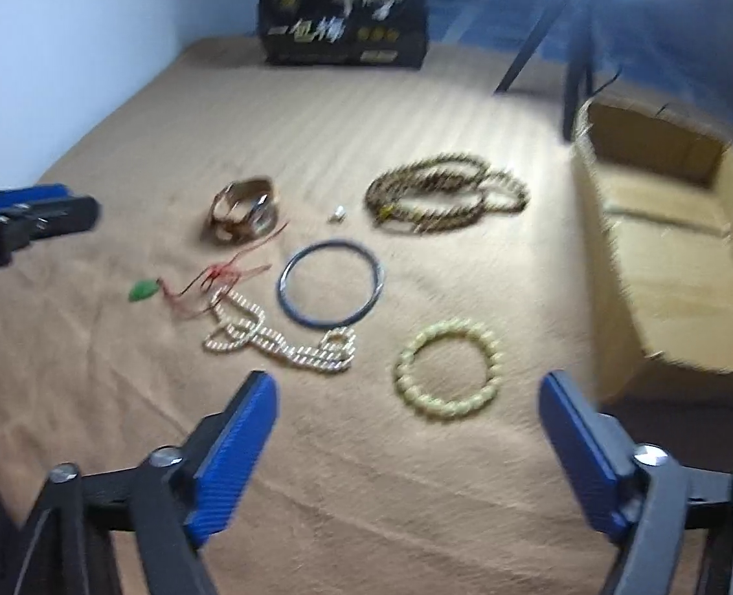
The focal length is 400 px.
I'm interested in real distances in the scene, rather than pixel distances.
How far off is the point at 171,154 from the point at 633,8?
140.7 centimetres

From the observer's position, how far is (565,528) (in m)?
0.157

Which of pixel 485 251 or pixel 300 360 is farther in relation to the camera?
pixel 485 251

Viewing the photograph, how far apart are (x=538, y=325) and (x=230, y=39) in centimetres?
69.6

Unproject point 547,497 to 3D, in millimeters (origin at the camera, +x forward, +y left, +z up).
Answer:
(168, -88, -104)

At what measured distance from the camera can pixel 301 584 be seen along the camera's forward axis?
15.8cm

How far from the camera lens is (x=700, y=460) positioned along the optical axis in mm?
156

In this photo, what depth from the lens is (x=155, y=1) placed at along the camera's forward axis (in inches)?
18.32

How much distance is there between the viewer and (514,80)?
0.421 m

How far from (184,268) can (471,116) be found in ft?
1.017

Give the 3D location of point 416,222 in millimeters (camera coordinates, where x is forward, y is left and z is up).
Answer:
(285, -36, 55)

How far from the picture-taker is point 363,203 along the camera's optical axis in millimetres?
303

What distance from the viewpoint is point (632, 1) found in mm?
821

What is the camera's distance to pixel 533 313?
231 mm

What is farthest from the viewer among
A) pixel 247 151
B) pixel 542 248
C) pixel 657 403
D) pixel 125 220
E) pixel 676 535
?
pixel 247 151

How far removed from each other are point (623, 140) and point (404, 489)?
1.101ft

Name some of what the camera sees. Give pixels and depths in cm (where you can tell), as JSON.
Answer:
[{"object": "open cardboard box", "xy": [695, 253], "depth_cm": 23.4}, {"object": "pale bead bracelet", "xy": [449, 372]}, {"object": "white strand", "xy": [281, 340]}]

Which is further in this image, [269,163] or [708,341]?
[269,163]
